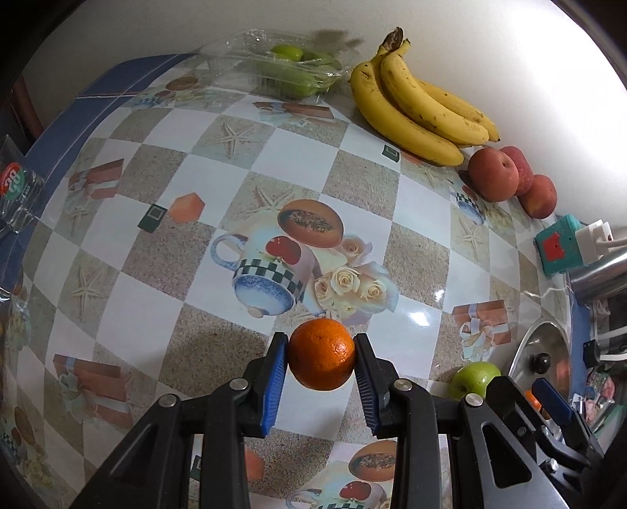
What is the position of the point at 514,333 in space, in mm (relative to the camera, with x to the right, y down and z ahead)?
(230, 67, 205)

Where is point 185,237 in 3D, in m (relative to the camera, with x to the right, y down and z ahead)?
(-0.101, -0.029, 0.164)

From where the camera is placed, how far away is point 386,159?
0.738 feet

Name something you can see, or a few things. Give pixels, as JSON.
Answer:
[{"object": "plastic packet", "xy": [16, 188]}]

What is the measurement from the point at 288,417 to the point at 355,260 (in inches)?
5.00

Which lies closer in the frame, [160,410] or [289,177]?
[160,410]

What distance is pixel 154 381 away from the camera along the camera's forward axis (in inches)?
5.10

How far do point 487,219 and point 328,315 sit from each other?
0.778 feet

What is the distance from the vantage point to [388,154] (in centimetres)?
22.9

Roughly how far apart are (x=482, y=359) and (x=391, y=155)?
23.3cm

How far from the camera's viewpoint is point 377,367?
0.085m

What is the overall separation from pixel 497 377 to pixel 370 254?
0.133 meters

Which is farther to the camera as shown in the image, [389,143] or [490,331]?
[389,143]

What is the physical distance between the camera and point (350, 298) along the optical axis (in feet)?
0.582

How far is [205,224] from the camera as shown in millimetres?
170

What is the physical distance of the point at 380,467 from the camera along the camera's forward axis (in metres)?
0.142

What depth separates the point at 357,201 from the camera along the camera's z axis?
201 mm

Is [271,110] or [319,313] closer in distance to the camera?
[319,313]
